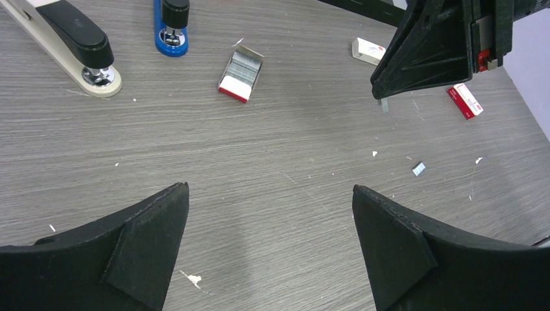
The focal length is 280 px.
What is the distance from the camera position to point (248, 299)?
257 mm

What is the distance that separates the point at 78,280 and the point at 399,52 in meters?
0.257

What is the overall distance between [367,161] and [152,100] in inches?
10.87

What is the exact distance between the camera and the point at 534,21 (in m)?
0.625

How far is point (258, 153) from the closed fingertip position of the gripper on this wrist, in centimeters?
17.2

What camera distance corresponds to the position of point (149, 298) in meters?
0.102

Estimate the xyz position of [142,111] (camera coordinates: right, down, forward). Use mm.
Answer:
(-136, -47, 286)

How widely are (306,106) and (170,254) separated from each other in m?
0.289

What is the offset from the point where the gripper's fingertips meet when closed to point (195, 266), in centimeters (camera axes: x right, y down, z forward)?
(-6.9, 8.0, 10.1)

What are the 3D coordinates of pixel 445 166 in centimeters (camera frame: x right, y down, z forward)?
(26.8, 1.5, 43.7)

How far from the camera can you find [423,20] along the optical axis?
0.211m

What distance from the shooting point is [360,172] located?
0.367m

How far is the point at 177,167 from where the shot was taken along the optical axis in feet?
0.912

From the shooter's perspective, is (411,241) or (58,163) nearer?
(411,241)

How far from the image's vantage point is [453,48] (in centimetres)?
22.4

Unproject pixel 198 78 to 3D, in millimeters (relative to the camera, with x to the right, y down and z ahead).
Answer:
(-89, -92, 327)

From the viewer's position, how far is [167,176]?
271 mm

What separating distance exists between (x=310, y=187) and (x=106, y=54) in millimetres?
242

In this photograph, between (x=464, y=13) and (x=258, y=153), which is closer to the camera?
(x=464, y=13)

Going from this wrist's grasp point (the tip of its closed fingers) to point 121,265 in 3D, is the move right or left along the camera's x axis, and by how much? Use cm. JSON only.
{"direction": "left", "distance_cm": 4.3}

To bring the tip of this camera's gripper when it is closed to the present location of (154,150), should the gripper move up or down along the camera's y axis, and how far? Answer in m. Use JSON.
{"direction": "up", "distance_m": 0.024}

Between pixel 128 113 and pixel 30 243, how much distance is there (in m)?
0.136

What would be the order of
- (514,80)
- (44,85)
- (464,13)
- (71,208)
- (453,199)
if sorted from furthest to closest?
(514,80), (453,199), (44,85), (71,208), (464,13)

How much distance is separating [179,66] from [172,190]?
0.238 metres

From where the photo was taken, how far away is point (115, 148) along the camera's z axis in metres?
0.262

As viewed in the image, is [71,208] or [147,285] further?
[71,208]

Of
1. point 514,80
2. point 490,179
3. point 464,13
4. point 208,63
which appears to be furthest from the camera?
point 514,80
